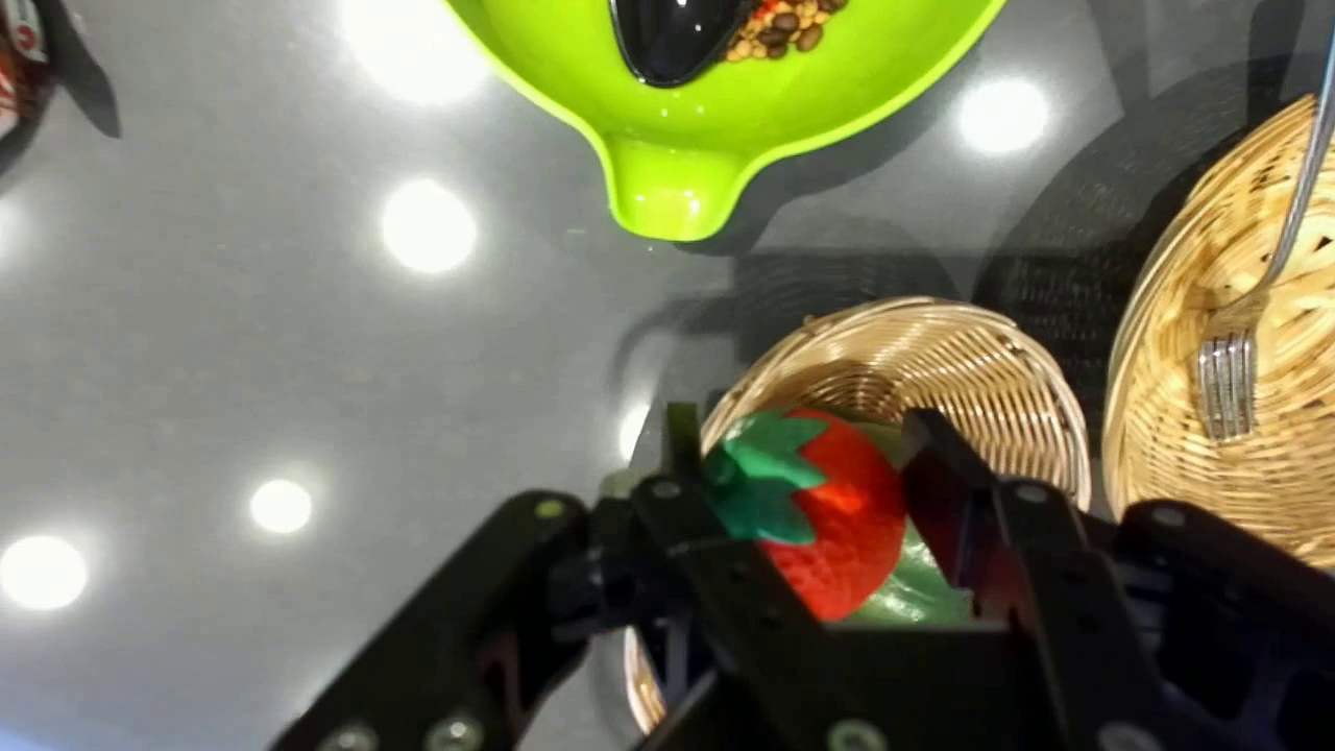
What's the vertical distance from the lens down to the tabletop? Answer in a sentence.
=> It's 31.5 cm up.
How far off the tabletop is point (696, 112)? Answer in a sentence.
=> It's 2.3 cm up.
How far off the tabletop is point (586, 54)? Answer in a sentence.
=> It's 2.0 cm up.
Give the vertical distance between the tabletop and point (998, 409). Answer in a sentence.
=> Its height is 3.0 cm.
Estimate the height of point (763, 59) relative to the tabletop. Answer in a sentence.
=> It's 1.9 cm up.
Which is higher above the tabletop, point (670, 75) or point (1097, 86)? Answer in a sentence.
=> It's point (670, 75).
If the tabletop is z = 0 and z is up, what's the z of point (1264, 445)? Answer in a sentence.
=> It's 1.8 cm up.
